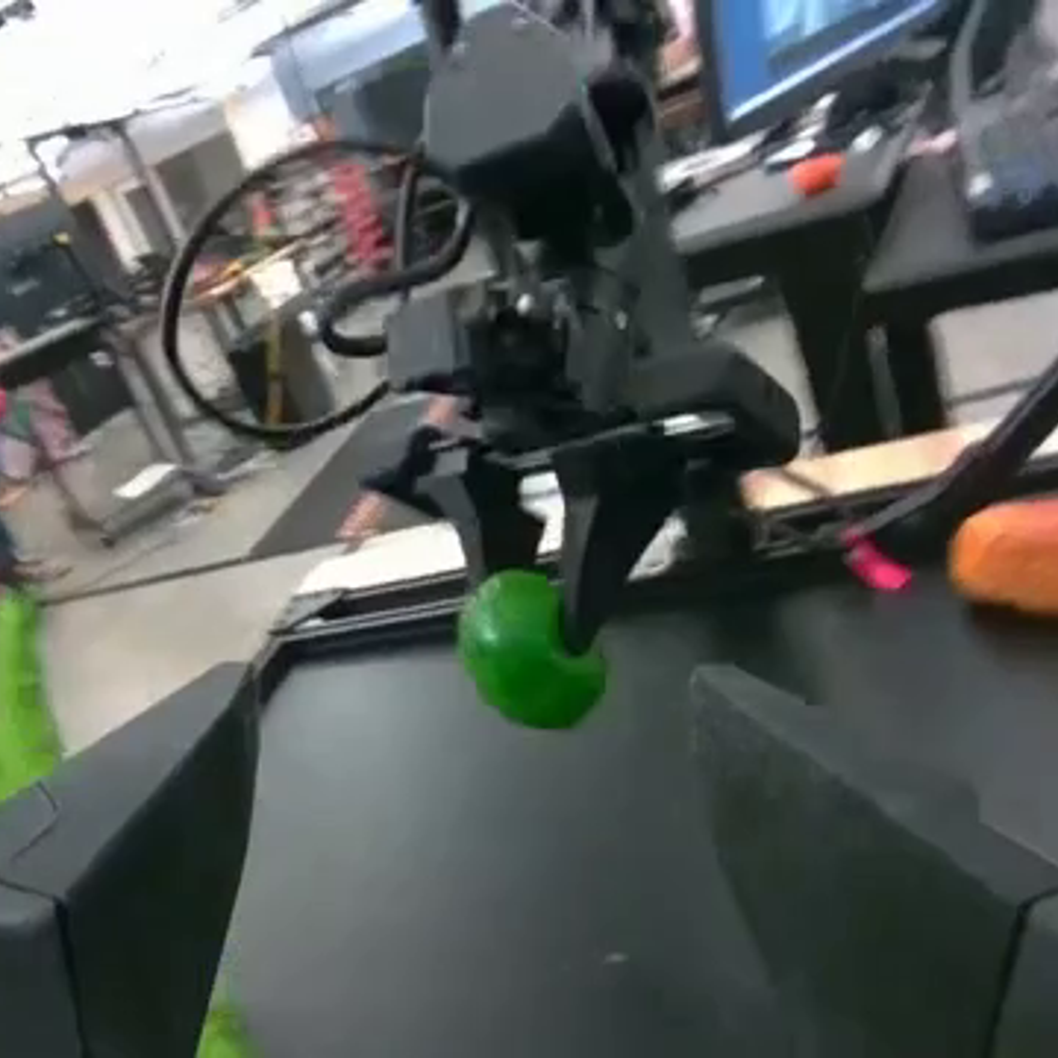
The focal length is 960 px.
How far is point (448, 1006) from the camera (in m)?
0.429
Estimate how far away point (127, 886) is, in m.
0.066
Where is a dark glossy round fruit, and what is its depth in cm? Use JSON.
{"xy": [542, 680], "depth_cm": 36.2}
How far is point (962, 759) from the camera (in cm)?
43.7
